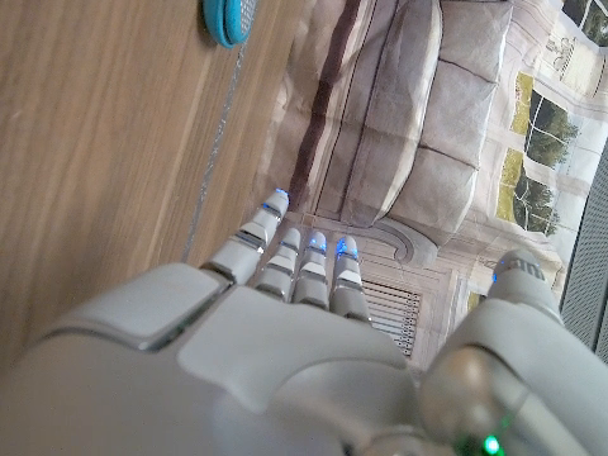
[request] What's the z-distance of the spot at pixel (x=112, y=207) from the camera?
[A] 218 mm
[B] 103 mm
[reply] [A] 218 mm
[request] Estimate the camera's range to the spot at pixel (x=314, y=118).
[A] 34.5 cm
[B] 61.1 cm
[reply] [B] 61.1 cm
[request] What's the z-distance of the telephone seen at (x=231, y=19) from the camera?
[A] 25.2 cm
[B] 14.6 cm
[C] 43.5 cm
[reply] [A] 25.2 cm
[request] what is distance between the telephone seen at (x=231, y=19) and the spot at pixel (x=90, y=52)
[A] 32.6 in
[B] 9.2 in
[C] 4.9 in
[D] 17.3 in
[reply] [C] 4.9 in
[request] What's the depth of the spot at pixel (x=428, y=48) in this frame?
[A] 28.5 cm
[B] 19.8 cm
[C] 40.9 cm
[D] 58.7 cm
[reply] [D] 58.7 cm
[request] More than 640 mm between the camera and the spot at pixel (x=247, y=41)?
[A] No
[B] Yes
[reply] [A] No
